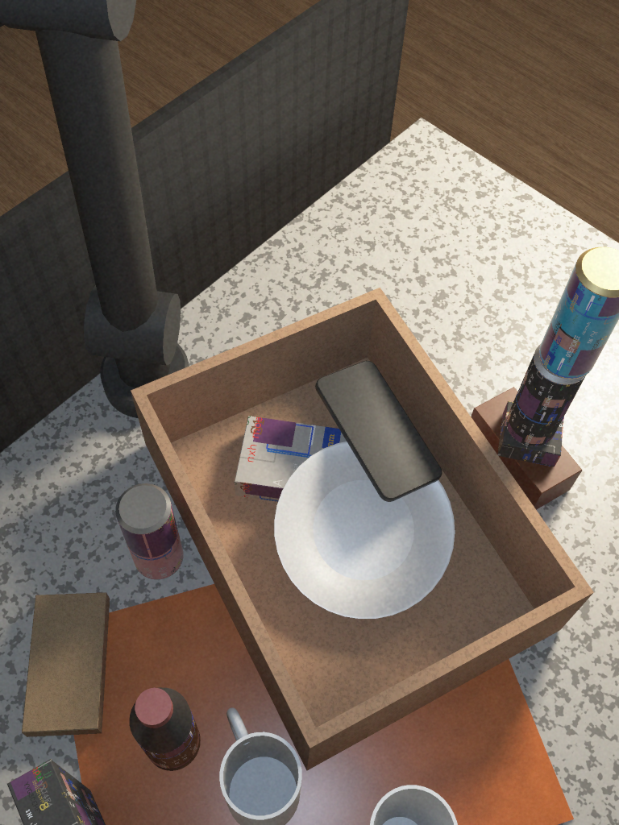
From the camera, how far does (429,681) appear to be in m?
0.809

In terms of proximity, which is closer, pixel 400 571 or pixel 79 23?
pixel 79 23

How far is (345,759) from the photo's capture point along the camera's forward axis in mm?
888

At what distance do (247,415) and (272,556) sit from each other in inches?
7.02

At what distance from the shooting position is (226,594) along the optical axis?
0.905m

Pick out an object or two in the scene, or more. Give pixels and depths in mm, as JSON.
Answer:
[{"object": "can", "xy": [540, 404], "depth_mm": 901}]

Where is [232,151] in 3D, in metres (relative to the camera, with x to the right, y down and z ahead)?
(-0.095, -0.324, 1.131)

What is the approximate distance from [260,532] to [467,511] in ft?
0.757

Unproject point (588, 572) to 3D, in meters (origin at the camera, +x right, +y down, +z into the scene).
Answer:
(0.303, 0.174, 0.993)

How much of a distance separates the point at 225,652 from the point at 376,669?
0.510 feet

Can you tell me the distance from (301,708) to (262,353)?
0.381 meters

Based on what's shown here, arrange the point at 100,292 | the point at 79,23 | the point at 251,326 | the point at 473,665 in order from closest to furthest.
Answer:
the point at 79,23 < the point at 473,665 < the point at 100,292 < the point at 251,326

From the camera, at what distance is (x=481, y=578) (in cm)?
98.1

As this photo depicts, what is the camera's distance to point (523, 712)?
914 millimetres

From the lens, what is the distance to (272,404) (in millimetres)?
1083

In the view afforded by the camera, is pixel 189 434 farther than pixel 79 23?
Yes

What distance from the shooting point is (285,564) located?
943 mm

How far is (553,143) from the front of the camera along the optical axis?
239.0 centimetres
